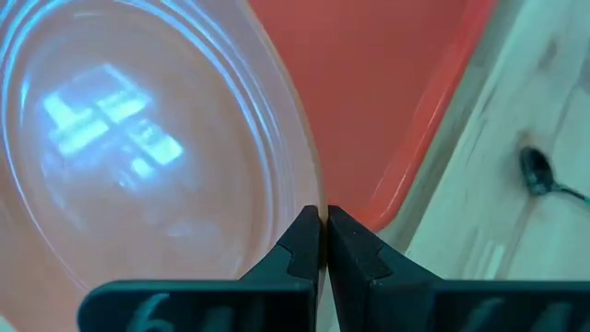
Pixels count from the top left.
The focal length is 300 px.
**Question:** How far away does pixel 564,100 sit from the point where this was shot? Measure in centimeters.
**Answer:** That's 33.5 centimeters.

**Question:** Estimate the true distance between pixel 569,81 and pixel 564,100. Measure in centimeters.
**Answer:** 2.7 centimeters or so.

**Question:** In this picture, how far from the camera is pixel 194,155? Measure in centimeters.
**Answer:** I'd estimate 12.9 centimeters.

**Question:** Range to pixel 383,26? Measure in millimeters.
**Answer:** I'd estimate 330 millimeters.

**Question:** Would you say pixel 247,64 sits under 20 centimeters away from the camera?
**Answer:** yes

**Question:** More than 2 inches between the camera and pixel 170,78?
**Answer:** yes

